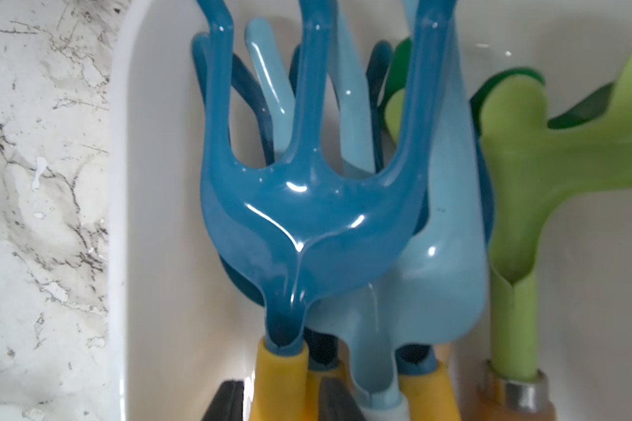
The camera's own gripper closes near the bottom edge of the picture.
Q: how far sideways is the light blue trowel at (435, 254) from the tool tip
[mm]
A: Around 47 millimeters to the right.
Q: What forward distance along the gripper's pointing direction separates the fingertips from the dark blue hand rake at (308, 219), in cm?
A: 1.8 centimeters ahead.
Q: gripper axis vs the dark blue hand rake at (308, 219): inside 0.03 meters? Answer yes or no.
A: No
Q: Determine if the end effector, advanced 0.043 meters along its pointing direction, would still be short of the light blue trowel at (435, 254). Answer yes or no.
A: No
